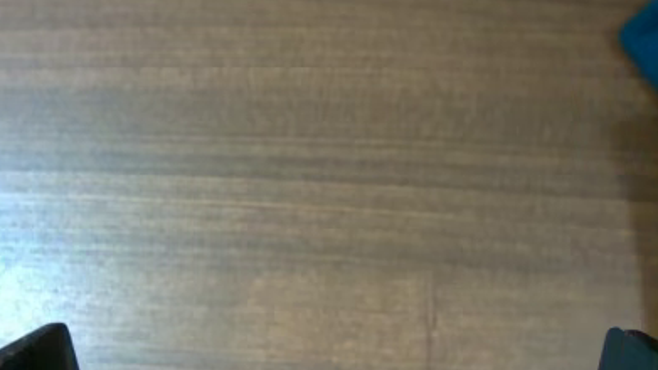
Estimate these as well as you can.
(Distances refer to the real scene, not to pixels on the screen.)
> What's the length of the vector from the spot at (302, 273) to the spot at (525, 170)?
Approx. 132 mm
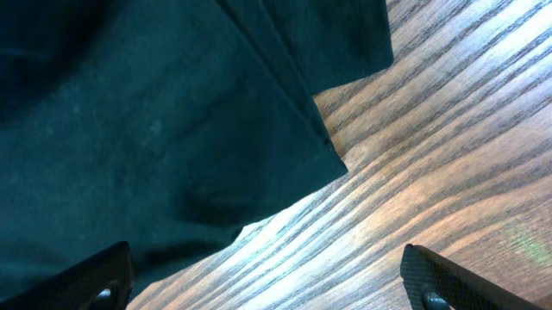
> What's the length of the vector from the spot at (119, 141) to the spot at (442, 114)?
Approx. 124 mm
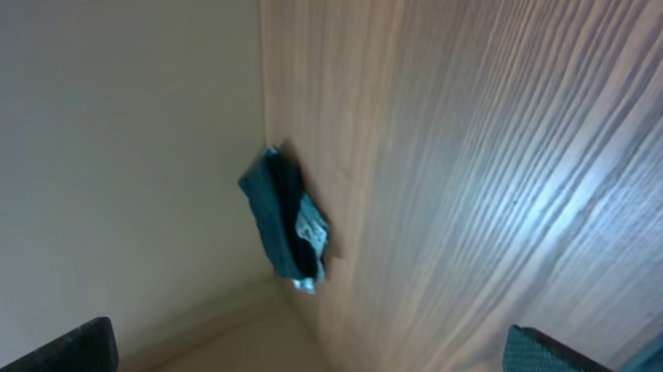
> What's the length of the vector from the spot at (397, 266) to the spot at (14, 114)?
Approx. 654 mm
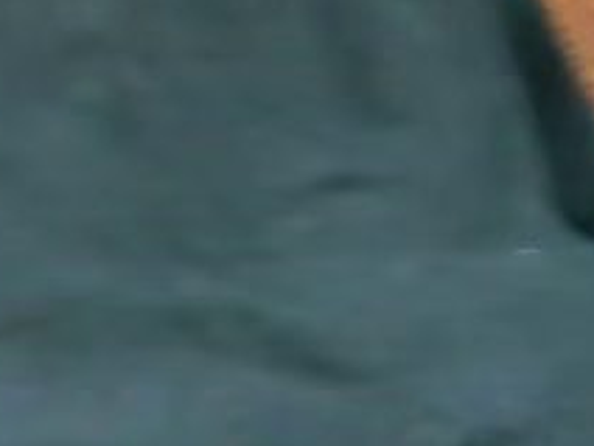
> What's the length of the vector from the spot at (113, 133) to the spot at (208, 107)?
Approx. 22 mm
